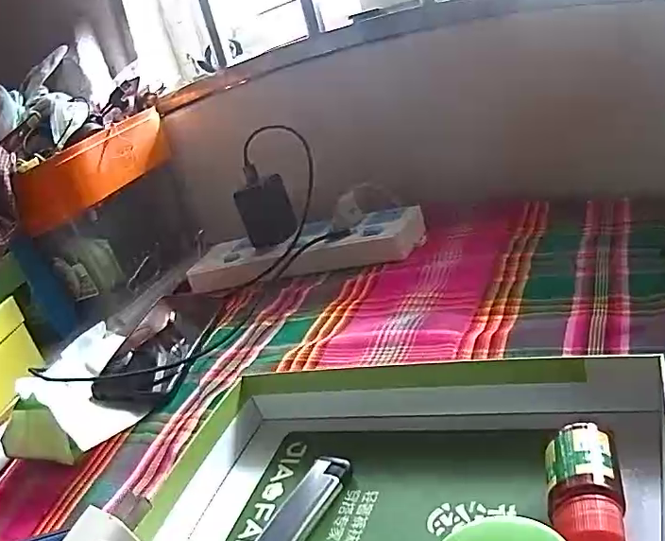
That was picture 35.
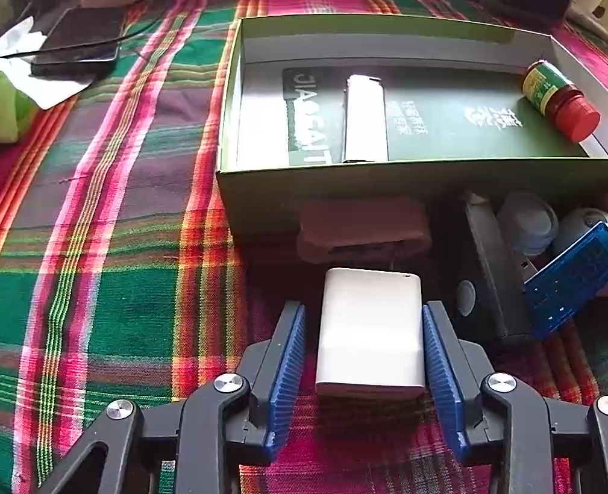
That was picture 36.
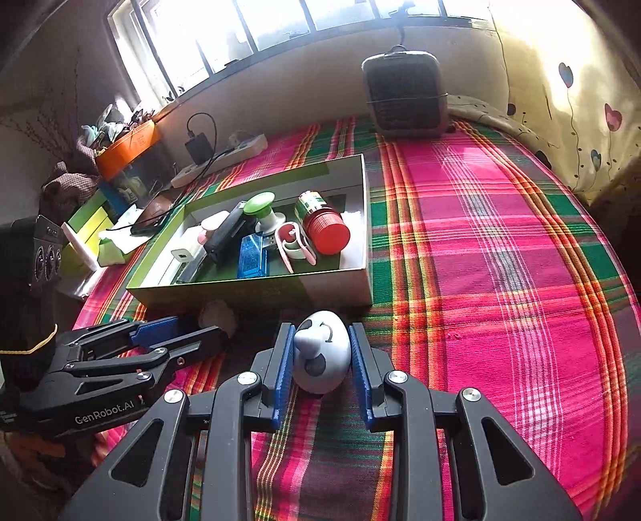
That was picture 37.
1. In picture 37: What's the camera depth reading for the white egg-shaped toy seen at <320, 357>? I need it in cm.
11 centimetres
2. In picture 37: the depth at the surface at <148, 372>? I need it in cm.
9 centimetres
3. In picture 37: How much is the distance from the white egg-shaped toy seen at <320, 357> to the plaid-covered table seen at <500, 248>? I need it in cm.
15 centimetres
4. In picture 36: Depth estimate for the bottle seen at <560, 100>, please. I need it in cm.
18 centimetres
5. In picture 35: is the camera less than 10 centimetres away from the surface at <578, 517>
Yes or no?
no
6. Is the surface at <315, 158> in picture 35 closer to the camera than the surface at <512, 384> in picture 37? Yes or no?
no
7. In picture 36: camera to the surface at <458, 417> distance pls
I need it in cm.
7 centimetres
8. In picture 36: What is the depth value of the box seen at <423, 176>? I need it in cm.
13 centimetres
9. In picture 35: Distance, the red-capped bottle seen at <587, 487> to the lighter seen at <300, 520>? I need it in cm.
14 centimetres
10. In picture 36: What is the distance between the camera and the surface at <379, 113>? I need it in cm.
18 centimetres
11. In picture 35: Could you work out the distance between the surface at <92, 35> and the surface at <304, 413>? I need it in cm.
68 centimetres
